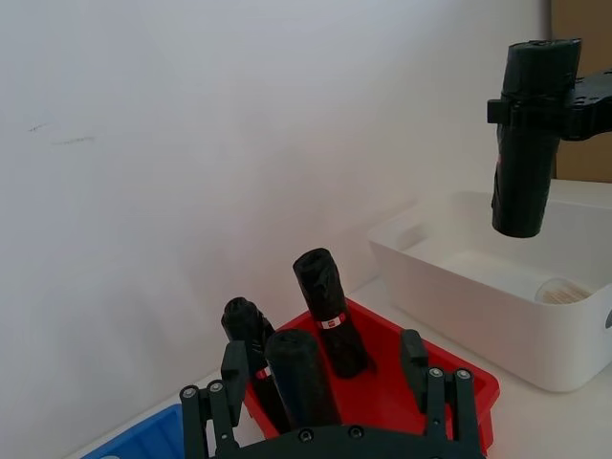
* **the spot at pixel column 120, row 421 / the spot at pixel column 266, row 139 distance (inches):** 16.6
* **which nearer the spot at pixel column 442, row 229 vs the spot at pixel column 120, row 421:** spot at pixel column 120, row 421
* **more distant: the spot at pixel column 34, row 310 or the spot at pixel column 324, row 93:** spot at pixel column 324, row 93
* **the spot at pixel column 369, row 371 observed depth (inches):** 17.8
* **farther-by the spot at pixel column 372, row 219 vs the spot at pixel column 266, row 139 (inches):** 4.5
